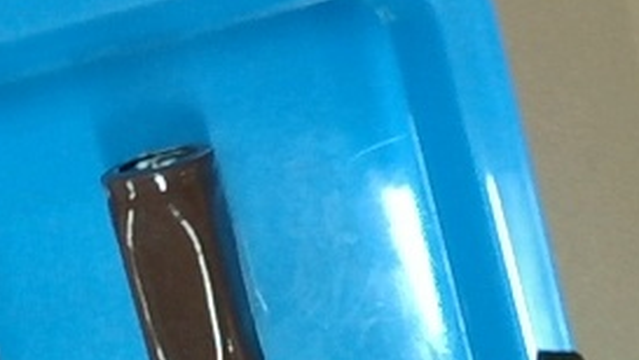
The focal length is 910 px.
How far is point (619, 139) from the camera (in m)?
0.256
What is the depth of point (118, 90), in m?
0.249
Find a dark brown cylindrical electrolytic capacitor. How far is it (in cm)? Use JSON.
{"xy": [167, 206], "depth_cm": 22.5}
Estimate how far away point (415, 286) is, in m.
0.257
